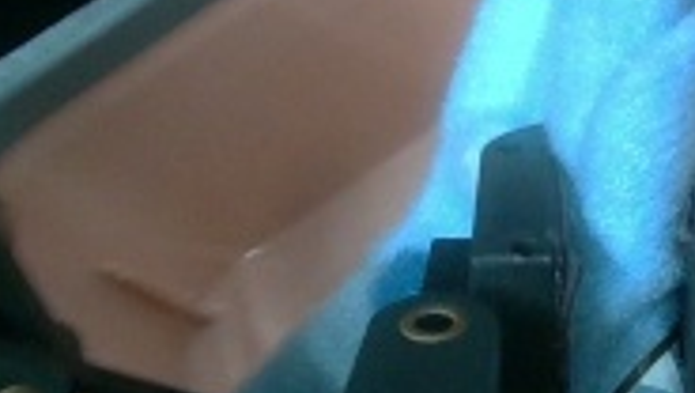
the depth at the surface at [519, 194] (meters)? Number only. 0.083
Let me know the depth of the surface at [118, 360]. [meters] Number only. 0.220
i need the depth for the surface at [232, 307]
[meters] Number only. 0.246
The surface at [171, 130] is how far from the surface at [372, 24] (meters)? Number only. 0.055
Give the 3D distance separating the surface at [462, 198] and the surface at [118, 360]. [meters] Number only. 0.144
